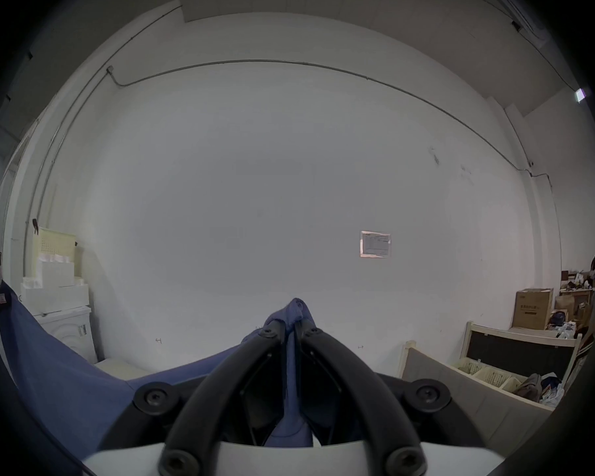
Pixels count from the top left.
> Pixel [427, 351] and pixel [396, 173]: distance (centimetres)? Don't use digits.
one hundred thirty-eight centimetres
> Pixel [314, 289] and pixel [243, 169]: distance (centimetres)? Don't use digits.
eighty-two centimetres
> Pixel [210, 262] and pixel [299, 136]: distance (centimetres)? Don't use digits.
ninety-eight centimetres
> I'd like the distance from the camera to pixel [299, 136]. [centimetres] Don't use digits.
one hundred fourteen centimetres
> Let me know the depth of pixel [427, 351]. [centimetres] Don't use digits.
one hundred three centimetres
